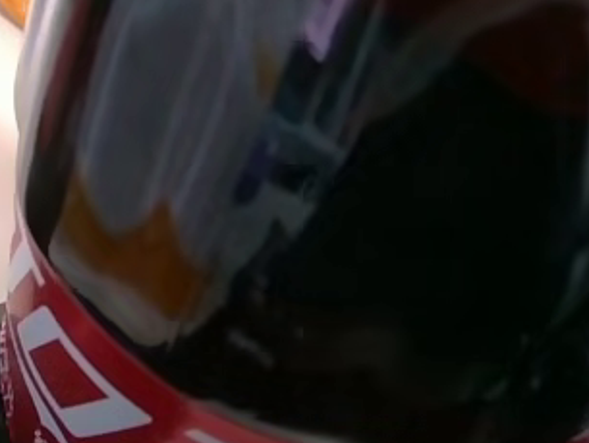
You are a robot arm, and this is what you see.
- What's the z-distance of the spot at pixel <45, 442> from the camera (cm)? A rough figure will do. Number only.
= 6
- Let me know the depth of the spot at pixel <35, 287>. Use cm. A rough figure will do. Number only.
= 6
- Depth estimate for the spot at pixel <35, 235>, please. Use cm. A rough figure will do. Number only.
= 6
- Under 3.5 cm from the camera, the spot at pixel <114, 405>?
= No.
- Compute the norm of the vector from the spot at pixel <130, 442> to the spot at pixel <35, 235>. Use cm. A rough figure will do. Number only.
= 2
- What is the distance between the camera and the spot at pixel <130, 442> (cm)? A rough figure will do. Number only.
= 6
